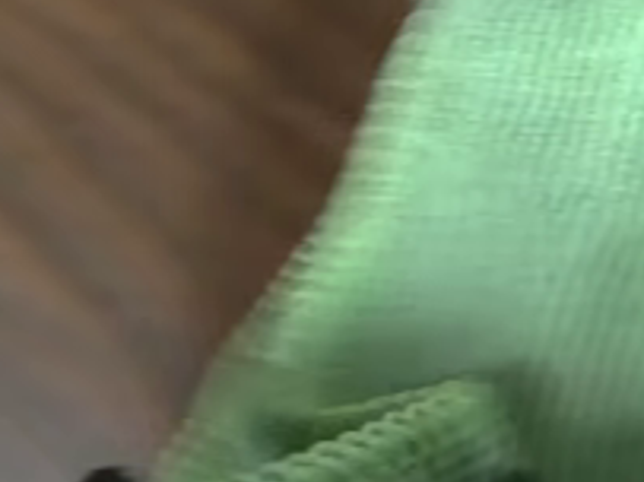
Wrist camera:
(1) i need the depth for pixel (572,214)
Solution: 113 mm
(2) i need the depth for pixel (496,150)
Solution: 117 mm
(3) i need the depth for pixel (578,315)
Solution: 111 mm
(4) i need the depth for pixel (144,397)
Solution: 156 mm
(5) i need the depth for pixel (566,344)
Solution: 111 mm
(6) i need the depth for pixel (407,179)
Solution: 118 mm
